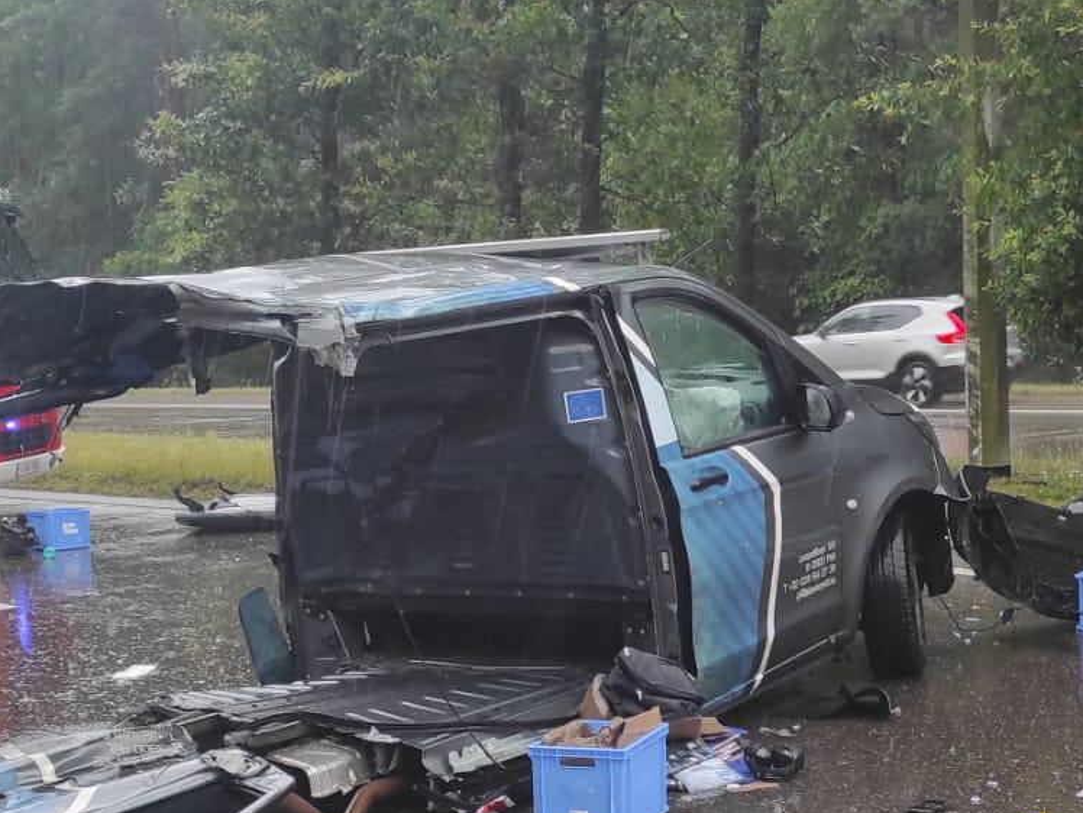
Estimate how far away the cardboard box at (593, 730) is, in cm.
561.7
